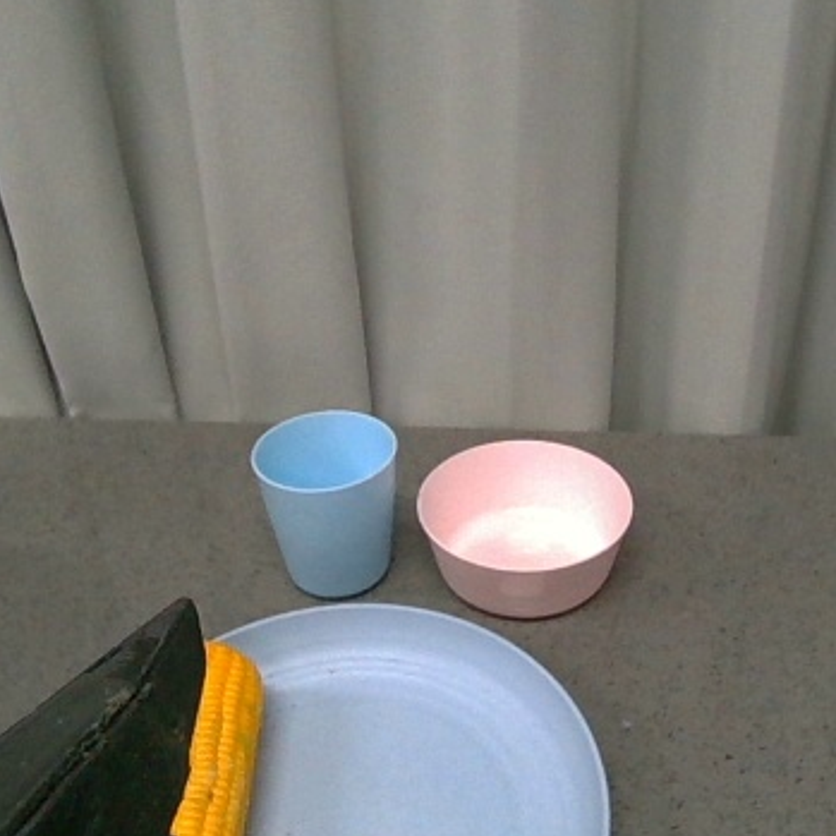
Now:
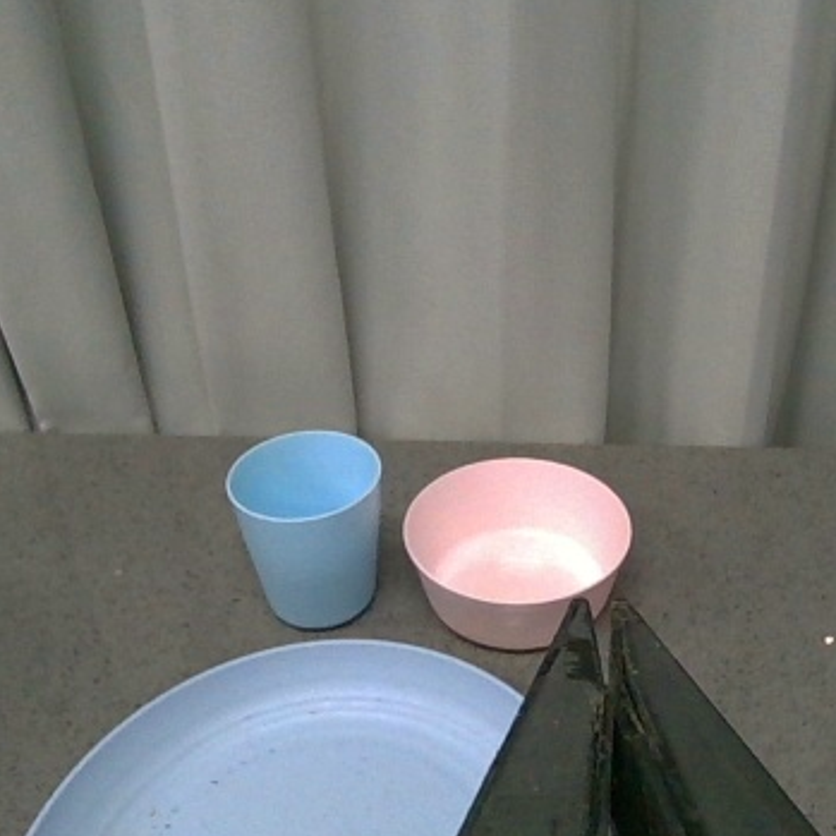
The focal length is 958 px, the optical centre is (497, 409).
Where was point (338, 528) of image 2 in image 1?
[357, 500]
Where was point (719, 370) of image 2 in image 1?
[719, 360]
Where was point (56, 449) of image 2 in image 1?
[85, 433]
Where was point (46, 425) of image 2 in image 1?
[76, 411]
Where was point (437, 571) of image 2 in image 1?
[450, 542]
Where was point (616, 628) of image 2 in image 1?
on the gripper
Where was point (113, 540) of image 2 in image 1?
[141, 516]
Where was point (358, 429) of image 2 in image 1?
[373, 414]
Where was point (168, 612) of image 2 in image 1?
[194, 582]
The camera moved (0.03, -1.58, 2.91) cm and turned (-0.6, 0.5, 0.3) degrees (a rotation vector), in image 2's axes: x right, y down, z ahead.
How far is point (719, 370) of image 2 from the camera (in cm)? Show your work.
Match in image 1: (719, 360)
Lens distortion: small
Corrected for the turn = (719, 360) rotated by (0.6, -0.5, -0.3) degrees = (710, 349)
Disparity in y = 349 - 370 = -21 px
Pixels from centre = 349 - 409 = -60 px
Depth = (focal length * move down - pixels from centre * move ahead) / disparity = (958 * (-1.58) - (-60) * 2.91) / (-21) = (-1513.64 - (-174.6)) / (-21) = -1339.04 / (-21) = 63.8 cm
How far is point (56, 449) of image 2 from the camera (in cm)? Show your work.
Match in image 1: (85, 433)
Lens distortion: small
Corrected for the turn = (85, 433) rotated by (0.6, -0.5, -0.3) degrees = (75, 425)
Disparity in y = 425 - 449 = -24 px
Pixels from centre = 425 - 409 = 16 px
Depth = (focal length * move down - pixels from centre * move ahead) / disparity = (958 * (-1.58) - 16 * 2.91) / (-24) = (-1513.64 - 46.56) / (-24) = -1560.2 / (-24) = 65.0 cm
